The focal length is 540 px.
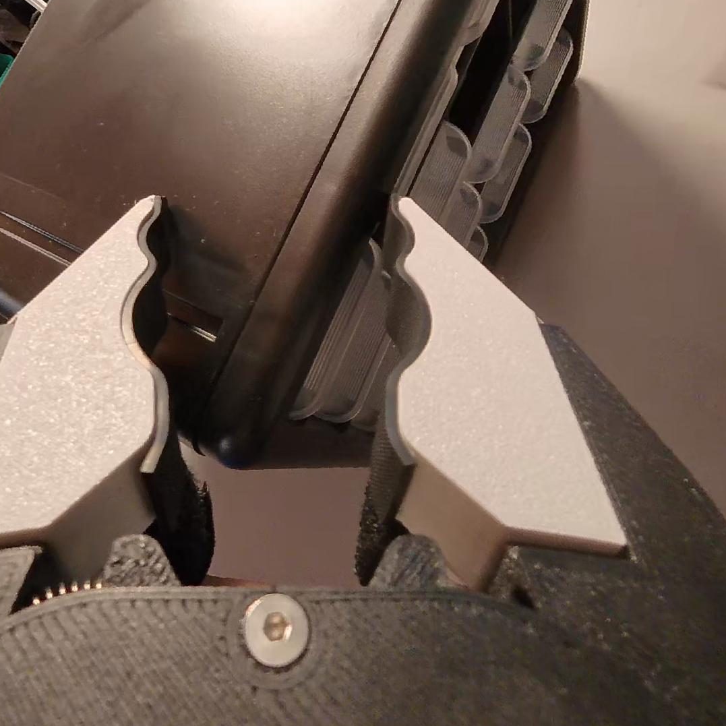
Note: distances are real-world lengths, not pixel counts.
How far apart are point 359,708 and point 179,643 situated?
0.65 inches

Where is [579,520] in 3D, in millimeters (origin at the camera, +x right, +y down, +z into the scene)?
(24, 17, 73)

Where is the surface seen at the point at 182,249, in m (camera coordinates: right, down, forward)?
(-0.049, -0.030, 0.137)

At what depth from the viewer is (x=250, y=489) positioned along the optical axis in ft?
1.156

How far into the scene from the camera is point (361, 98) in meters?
0.131

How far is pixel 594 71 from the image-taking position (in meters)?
0.336

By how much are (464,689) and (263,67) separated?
14.5 cm

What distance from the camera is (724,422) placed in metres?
0.297

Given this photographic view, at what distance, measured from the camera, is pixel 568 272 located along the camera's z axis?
0.324 metres

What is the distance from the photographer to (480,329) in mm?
96

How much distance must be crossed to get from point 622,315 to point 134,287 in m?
0.282

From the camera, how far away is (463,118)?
23.3 cm

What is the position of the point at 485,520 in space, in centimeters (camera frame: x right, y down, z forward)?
(1.3, 1.7, 7.1)

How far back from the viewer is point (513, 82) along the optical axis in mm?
242

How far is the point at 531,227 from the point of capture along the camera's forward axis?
13.08 inches
